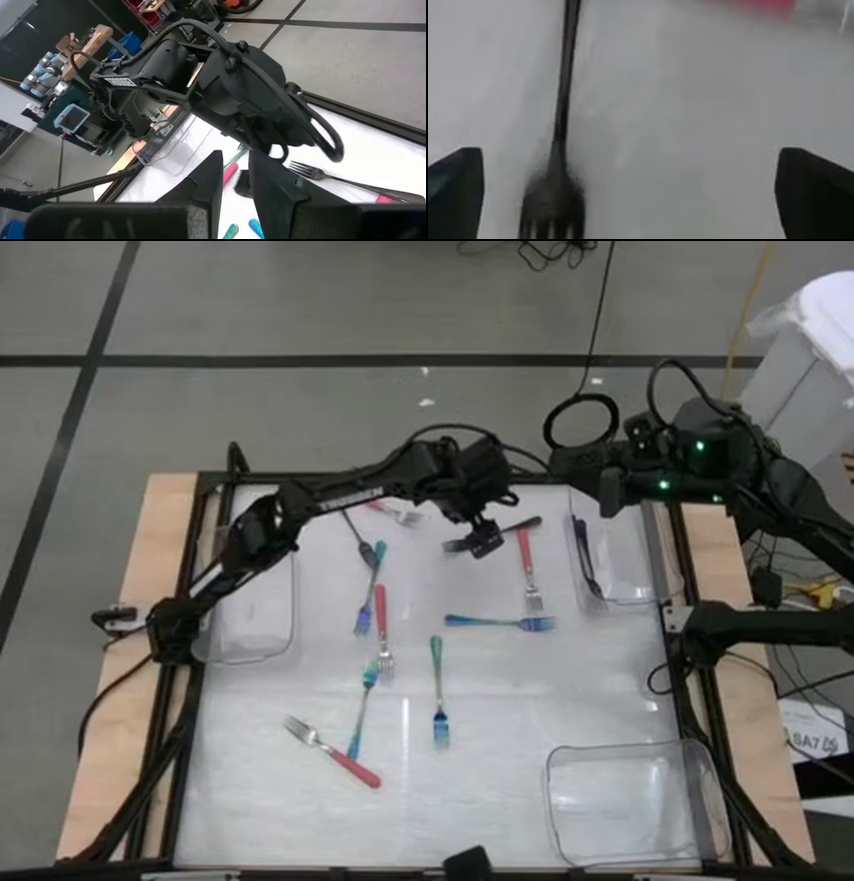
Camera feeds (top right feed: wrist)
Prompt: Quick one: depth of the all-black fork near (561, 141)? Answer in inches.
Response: 8.3 in

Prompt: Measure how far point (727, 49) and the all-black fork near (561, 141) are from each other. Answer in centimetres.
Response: 7.7 cm

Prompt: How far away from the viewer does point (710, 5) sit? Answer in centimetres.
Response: 22.2 cm

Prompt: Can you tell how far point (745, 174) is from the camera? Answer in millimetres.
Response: 221 mm

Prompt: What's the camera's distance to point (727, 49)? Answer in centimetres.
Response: 22.2 cm

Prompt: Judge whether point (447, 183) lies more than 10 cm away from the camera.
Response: no

